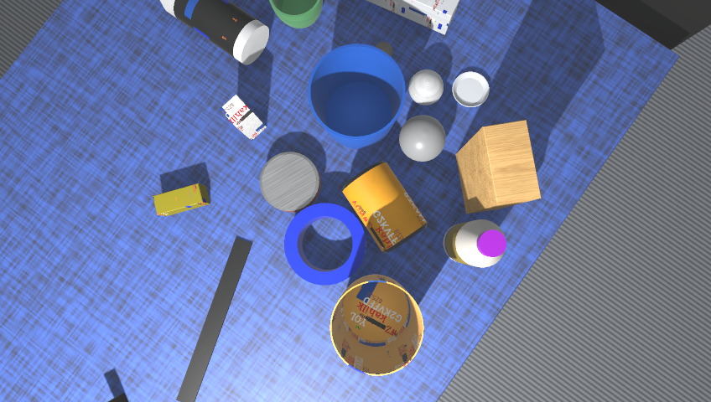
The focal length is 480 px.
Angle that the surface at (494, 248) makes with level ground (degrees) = 0
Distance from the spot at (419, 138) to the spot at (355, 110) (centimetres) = 12.2
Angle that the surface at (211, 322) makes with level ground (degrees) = 0
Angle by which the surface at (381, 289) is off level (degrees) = 0
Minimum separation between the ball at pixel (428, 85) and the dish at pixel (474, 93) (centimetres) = 1.9
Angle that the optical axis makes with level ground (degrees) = 85
